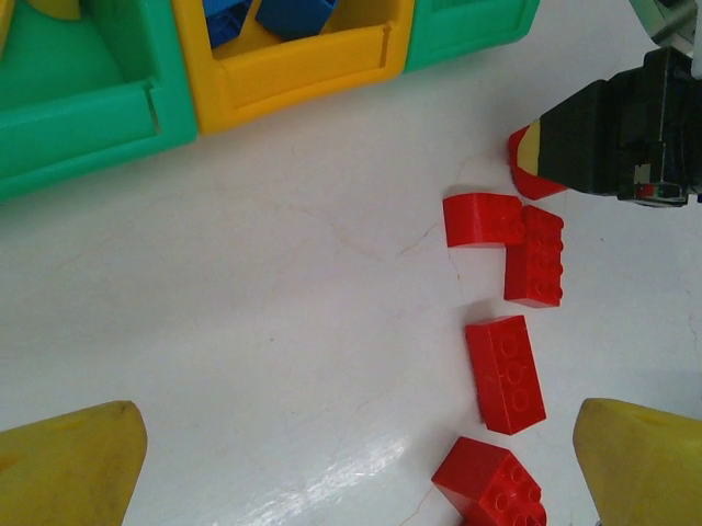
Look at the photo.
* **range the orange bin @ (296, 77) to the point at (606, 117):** 6.5 inches
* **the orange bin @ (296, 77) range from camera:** 7.8 inches
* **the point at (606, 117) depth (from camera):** 9.0 inches
